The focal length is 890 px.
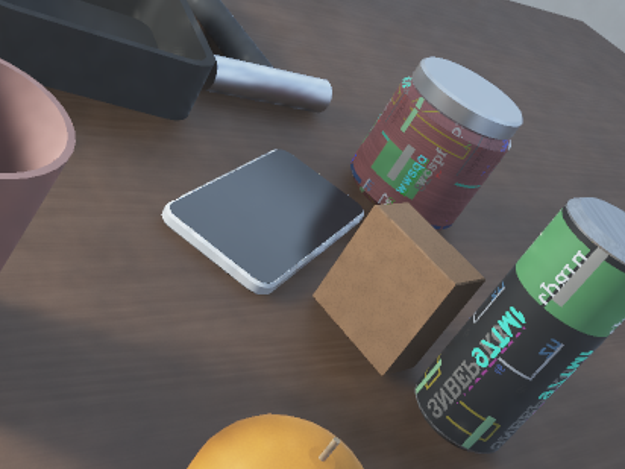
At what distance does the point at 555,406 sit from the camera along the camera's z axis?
0.55 metres

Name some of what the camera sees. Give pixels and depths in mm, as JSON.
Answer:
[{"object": "box", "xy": [396, 287], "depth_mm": 474}, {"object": "phone", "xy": [264, 219], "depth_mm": 535}]

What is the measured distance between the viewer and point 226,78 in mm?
646

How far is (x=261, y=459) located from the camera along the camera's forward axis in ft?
0.98

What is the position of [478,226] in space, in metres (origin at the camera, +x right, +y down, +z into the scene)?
(0.125, -0.006, 0.707)

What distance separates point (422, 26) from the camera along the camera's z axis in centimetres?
109.8

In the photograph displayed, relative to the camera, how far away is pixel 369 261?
48.4cm

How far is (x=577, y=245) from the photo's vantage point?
1.354ft

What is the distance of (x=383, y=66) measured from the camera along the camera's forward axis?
2.971 ft

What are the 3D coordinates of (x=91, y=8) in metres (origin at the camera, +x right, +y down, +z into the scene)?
(-0.166, -0.171, 0.663)

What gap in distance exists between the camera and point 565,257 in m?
0.42
